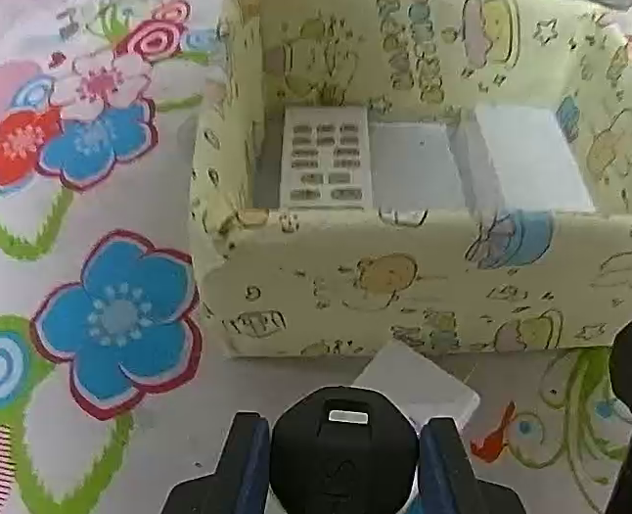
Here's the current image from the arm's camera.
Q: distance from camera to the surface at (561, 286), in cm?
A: 20.9 cm
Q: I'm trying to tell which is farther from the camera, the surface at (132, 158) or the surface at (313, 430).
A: the surface at (132, 158)
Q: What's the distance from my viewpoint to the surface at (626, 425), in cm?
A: 24.5 cm
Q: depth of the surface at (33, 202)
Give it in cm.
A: 30.9 cm
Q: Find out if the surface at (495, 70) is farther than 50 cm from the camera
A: no
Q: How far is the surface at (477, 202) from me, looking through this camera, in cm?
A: 29.5 cm
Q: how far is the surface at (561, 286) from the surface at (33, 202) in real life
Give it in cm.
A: 27.1 cm
